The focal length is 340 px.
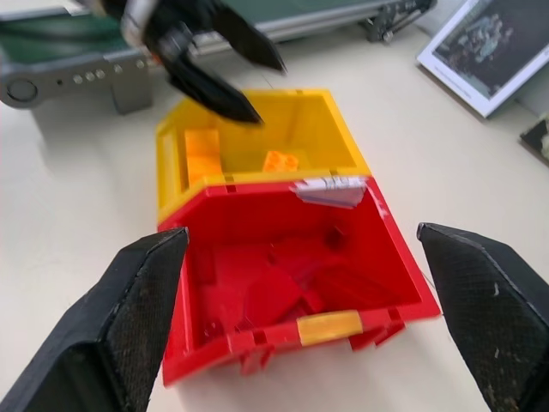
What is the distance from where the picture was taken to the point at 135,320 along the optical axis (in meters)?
0.067

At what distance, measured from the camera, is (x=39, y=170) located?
1.063 ft

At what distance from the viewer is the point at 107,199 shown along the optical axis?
0.318 m

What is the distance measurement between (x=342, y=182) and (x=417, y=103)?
34.8cm

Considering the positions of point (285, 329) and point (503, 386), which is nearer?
point (503, 386)

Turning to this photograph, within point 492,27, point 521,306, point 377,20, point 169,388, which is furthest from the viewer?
point 377,20

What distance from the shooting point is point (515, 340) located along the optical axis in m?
0.063

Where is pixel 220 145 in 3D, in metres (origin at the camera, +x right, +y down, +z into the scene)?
(-0.050, -0.064, 0.357)

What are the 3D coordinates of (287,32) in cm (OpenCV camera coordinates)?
(2.6, -24.0, 46.4)

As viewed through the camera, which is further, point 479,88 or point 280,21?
point 479,88

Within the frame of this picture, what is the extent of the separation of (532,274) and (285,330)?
0.144 metres

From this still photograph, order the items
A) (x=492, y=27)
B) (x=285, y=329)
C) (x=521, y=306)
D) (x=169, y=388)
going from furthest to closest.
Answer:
(x=492, y=27) > (x=169, y=388) > (x=285, y=329) > (x=521, y=306)

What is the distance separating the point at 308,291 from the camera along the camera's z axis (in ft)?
0.914

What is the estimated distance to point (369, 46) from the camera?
60.4cm

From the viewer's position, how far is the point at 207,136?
31.4cm

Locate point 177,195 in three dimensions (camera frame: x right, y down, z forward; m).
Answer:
(-0.075, -0.009, 0.275)

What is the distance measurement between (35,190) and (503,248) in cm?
35.8

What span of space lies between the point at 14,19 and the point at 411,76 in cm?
55.4

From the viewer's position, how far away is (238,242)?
29.3 centimetres

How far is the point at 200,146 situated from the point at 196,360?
18.5 centimetres

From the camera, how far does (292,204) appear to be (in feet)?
0.867

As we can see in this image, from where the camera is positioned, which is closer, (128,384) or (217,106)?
(128,384)

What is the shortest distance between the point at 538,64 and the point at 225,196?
0.511m
